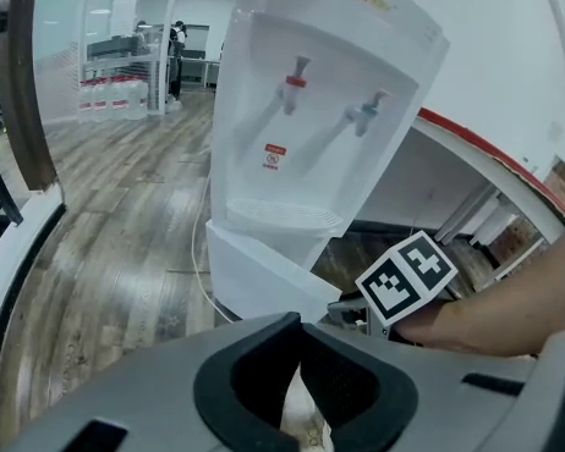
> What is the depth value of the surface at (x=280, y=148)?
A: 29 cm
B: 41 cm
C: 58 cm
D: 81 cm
A: 29 cm
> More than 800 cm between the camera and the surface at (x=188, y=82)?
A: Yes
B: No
B: No
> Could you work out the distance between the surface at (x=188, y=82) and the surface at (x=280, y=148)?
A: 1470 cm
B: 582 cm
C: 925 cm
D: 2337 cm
B: 582 cm
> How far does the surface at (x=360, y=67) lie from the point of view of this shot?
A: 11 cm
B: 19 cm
B: 19 cm
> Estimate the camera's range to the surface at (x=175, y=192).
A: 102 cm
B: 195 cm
A: 102 cm
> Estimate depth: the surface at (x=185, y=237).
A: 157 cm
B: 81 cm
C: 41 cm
B: 81 cm
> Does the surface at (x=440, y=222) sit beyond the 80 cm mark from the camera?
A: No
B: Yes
B: Yes
